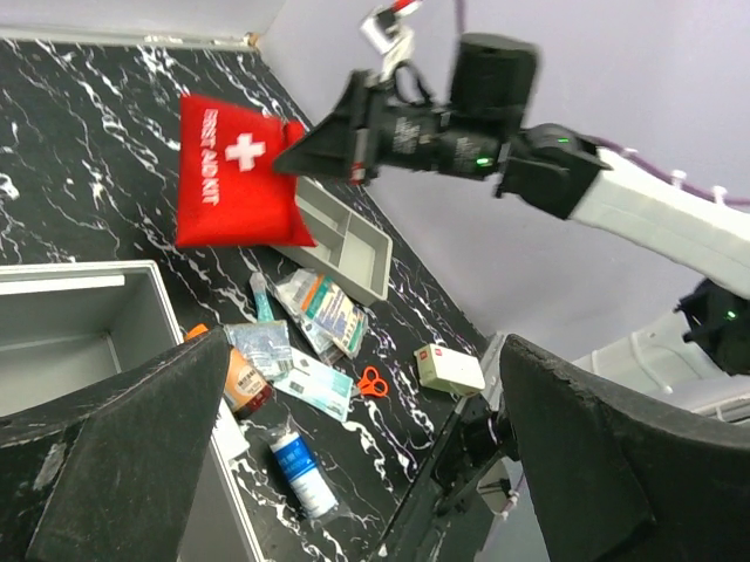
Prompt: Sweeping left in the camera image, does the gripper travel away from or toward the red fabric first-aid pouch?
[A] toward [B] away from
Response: A

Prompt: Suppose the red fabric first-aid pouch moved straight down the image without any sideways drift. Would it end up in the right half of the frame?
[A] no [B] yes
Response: A

